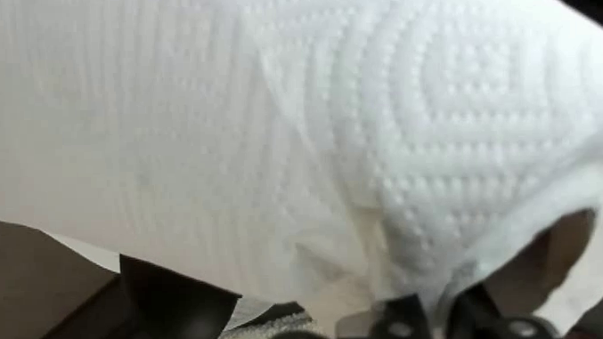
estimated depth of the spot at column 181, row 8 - 7in.
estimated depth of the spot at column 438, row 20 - 6in.
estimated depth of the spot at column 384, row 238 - 6in.
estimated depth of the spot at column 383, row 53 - 6in.
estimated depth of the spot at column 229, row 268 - 7in.
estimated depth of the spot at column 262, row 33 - 7in.
